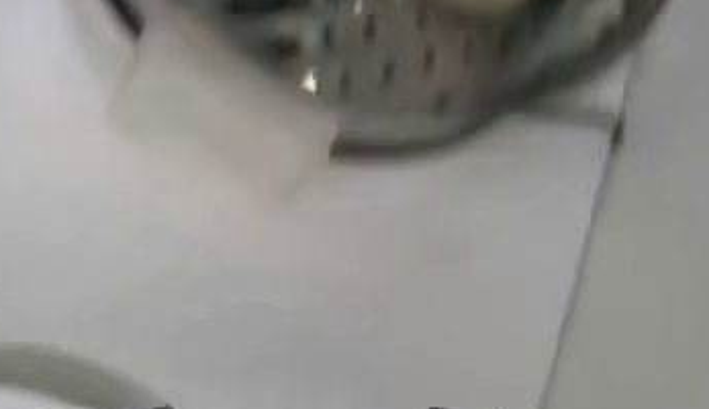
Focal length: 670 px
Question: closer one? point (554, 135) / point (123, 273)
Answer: point (123, 273)

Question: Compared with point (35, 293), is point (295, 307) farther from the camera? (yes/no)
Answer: yes

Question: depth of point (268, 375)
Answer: 44.2 cm

